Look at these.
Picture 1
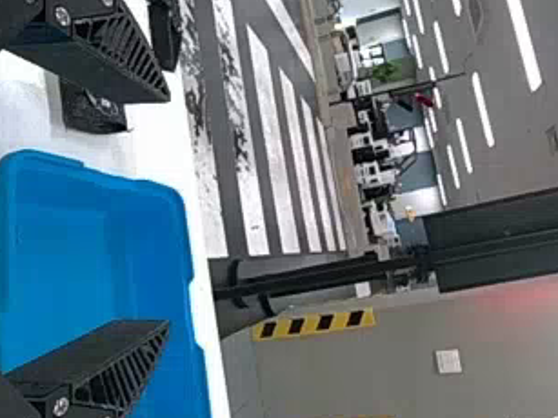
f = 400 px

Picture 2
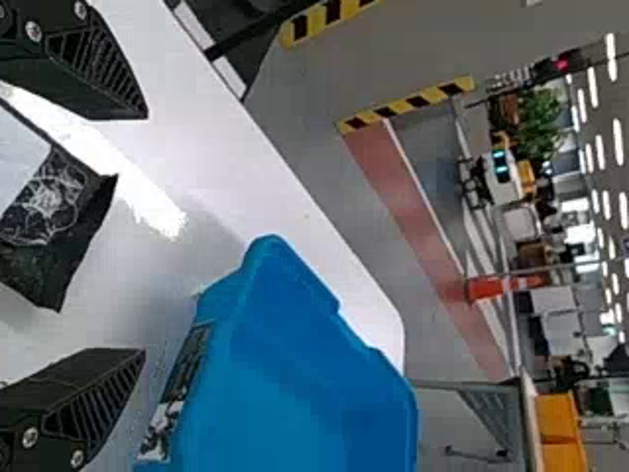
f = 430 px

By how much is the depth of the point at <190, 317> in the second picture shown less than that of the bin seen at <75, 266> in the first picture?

0.13 meters.

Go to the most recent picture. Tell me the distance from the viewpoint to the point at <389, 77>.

2.29 meters.

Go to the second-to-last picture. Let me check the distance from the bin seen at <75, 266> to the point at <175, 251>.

0.11 meters.

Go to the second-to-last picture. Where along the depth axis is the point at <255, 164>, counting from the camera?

3.25 meters.

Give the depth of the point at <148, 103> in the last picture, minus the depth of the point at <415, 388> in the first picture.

-1.86 meters.

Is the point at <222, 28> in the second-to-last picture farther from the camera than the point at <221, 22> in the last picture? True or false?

True.

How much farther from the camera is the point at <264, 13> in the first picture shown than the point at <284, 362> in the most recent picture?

4.09 meters.

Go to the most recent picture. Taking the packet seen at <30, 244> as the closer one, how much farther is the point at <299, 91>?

2.07 meters.

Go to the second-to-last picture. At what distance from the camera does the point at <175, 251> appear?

0.52 meters.

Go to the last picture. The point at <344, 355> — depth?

0.43 meters.

